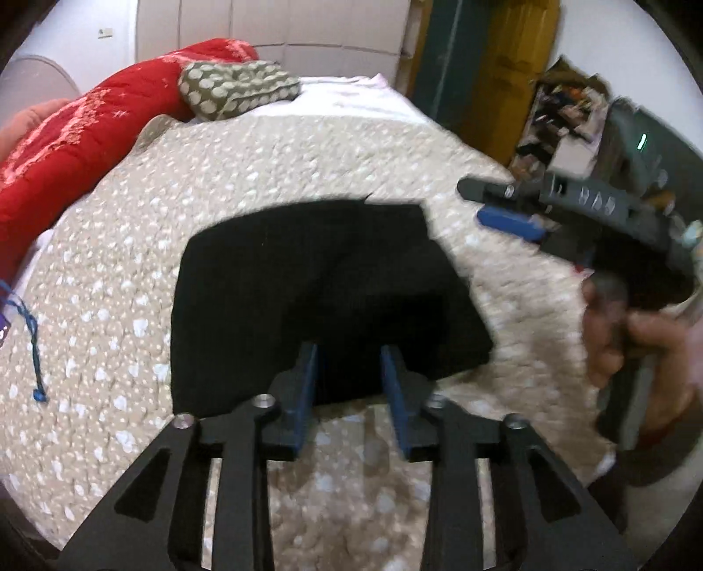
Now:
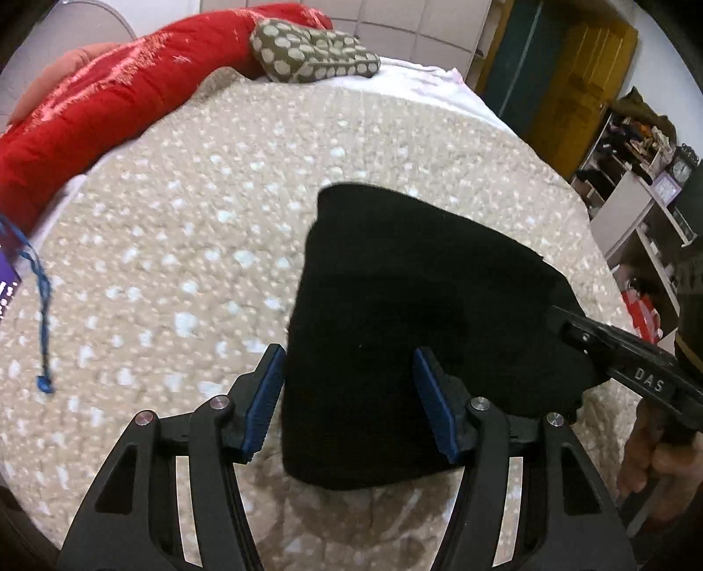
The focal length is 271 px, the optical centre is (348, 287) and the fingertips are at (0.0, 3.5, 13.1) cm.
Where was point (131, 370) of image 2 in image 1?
[104, 368]
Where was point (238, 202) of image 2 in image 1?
[174, 232]
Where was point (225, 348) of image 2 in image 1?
[169, 338]
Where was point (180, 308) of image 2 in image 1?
[136, 316]
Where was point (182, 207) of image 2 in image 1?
[132, 243]
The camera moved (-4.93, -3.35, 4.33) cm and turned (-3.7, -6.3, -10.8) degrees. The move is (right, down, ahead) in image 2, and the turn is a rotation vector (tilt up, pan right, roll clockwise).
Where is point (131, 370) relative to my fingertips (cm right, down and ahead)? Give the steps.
Same point in image 1: (104, 368)
Lens distortion: too large to triangulate
Depth by eye ~ 12.5 cm
Right of the camera ~ -13.8 cm
Down from the camera ~ 5.3 cm
Offset = (right, down, depth) - fingertips = (-13.8, 5.3, 12.5) - (0.0, 3.5, 13.1) = (-13.8, 1.8, -0.6) cm
Between the fingers? no
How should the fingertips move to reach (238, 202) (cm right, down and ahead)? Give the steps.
Same point in image 1: (174, 232)
Lens distortion: too large to triangulate
Depth by eye ~ 22.0 cm
Right of the camera ~ -9.8 cm
Down from the camera ~ -7.6 cm
Offset = (right, down, depth) - fingertips = (-9.8, -7.6, 22.0) - (0.0, 3.5, 13.1) = (-9.8, -11.1, 8.9) cm
Between the fingers? no
